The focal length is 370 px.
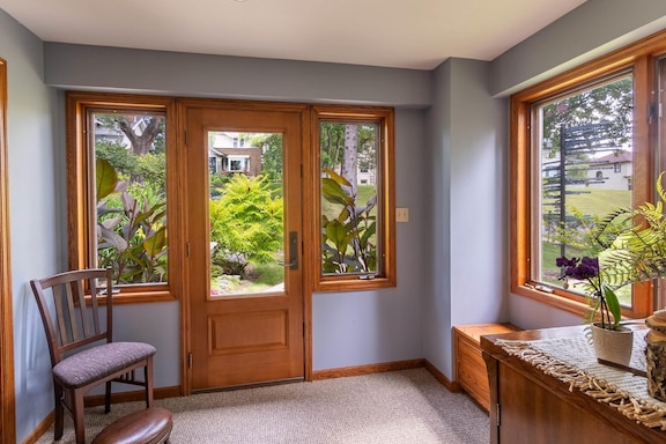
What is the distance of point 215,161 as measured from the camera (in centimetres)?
271

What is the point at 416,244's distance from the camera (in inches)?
120

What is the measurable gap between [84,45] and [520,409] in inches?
118

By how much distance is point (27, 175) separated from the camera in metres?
2.12

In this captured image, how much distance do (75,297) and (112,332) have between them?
333mm

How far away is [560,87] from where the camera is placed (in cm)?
229

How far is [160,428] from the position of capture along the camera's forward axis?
2.03 meters

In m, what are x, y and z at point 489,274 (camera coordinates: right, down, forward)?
(1.16, 0.39, 2.74)

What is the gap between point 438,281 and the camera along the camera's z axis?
2.83 meters

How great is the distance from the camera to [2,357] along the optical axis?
1911mm

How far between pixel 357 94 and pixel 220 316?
194 centimetres

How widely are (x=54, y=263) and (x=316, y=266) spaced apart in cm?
175

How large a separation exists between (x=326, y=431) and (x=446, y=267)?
136cm

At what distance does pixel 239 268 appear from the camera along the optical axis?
2806 millimetres

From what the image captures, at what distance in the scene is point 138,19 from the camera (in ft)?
6.61

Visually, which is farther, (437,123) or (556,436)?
(437,123)

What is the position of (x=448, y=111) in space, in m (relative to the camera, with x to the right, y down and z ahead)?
(0.82, -0.79, 2.63)

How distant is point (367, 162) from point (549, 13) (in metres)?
1.51

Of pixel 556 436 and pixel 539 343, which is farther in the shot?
pixel 539 343

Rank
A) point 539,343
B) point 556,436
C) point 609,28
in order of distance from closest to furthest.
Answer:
point 556,436, point 539,343, point 609,28

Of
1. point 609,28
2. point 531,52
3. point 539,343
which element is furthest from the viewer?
point 531,52

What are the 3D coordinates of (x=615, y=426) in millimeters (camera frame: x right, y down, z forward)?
(683, 493, 900)

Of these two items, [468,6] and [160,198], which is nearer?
[468,6]
